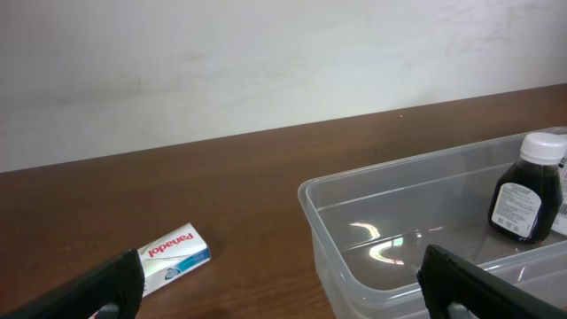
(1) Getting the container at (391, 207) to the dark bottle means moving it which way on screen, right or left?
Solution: right
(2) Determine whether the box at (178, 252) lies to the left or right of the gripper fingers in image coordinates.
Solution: left
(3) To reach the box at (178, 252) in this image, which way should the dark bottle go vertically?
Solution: down
